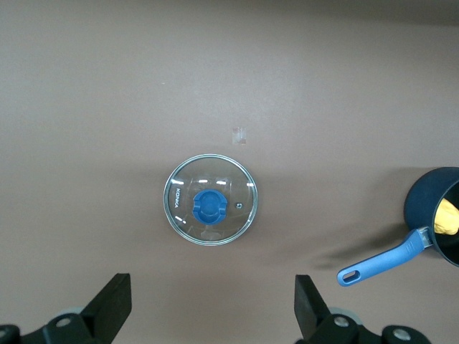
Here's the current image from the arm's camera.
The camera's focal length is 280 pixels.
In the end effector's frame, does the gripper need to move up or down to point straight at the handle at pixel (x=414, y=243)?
down

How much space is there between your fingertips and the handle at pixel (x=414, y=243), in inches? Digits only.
16.6

